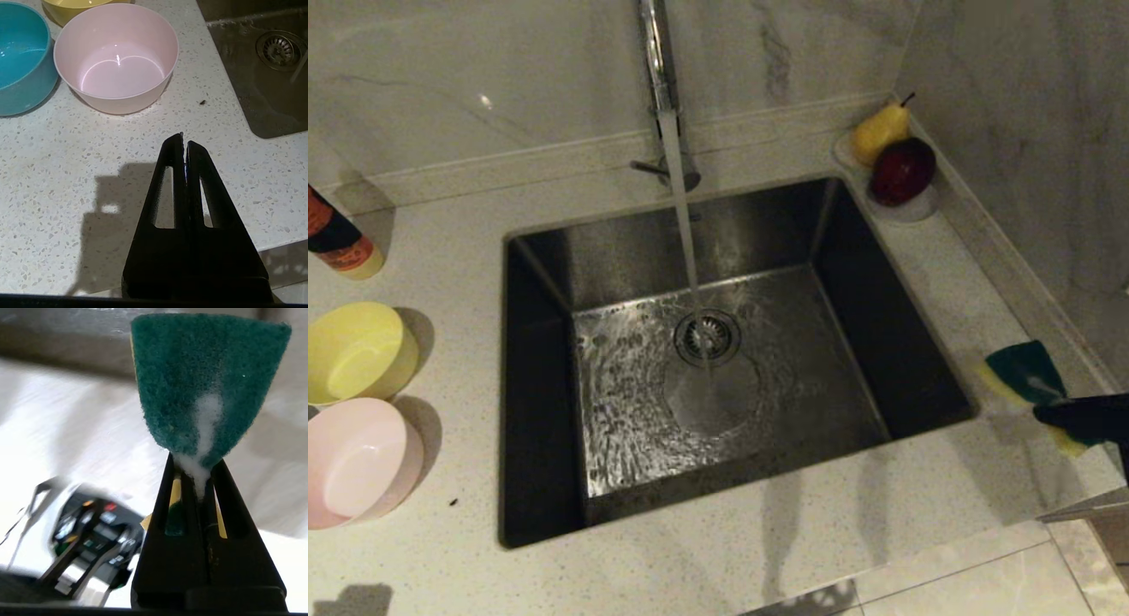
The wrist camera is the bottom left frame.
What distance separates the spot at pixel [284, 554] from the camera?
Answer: about 9.9 inches
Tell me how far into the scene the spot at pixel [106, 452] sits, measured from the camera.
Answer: about 10.3 inches
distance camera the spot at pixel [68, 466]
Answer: about 10.7 inches
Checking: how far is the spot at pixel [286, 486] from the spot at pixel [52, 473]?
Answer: about 8.5 inches
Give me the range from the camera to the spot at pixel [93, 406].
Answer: about 10.0 inches
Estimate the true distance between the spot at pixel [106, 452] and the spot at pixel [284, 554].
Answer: about 7.4 inches
